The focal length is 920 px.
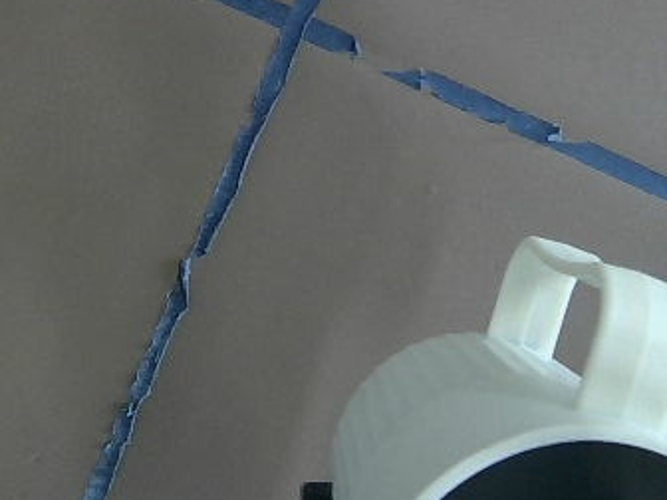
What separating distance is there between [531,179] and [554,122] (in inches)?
1.06

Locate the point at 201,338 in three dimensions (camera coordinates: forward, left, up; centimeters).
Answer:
(38.3, 5.4, -3.6)

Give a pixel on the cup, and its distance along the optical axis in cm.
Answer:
[475,441], 16.4 cm

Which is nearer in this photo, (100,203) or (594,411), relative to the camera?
(594,411)

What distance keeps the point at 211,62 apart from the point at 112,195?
0.066 meters

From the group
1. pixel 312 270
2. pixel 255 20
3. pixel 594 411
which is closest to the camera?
pixel 594 411

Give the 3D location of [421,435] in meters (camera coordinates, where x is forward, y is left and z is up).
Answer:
(0.176, -0.016, -0.034)

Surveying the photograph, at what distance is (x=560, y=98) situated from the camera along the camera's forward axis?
15.56 inches

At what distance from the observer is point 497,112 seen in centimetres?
39.1

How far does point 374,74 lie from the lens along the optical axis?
0.377 meters

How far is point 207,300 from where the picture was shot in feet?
1.249

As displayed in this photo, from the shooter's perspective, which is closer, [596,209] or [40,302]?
[40,302]

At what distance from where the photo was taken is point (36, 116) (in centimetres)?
35.3

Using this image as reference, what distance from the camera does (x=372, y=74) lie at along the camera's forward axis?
1.236 ft

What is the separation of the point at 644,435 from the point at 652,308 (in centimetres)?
2.3

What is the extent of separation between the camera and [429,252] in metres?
0.396

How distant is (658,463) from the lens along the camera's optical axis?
19.4 cm

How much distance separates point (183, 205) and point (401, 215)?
0.091m
